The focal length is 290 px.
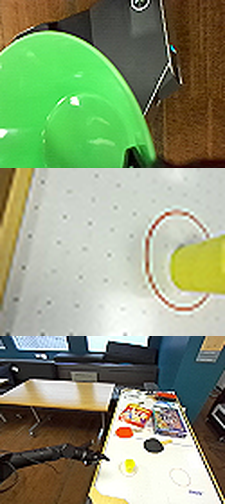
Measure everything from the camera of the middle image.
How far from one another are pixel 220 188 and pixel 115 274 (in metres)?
0.236

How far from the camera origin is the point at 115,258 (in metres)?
0.308

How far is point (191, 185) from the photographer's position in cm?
39.0

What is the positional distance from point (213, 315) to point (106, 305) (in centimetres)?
16.6

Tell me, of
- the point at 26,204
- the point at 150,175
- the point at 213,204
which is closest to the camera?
the point at 26,204

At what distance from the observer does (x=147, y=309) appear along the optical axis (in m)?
0.322

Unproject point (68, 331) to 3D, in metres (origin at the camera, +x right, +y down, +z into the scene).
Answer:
(-0.037, 0.069, 0.273)

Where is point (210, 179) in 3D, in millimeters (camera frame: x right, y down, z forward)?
(149, -111, 415)

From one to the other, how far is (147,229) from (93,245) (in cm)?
7.3

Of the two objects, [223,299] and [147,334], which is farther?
[223,299]

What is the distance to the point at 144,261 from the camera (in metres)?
0.328

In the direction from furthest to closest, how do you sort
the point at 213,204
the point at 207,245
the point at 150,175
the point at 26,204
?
the point at 213,204 > the point at 150,175 > the point at 207,245 > the point at 26,204

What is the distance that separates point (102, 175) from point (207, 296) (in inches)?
8.16

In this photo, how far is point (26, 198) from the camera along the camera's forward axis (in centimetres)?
24.9

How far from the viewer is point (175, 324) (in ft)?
1.116

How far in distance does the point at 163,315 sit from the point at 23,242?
0.558 ft

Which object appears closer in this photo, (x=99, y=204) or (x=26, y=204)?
(x=26, y=204)

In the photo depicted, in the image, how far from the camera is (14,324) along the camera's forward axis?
9.87 inches

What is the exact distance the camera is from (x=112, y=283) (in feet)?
0.992

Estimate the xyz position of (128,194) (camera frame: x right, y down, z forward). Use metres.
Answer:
(0.018, -0.065, 0.327)

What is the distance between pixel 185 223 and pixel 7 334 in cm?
23.6

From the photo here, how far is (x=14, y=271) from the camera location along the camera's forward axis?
255mm

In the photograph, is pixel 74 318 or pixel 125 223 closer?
pixel 74 318
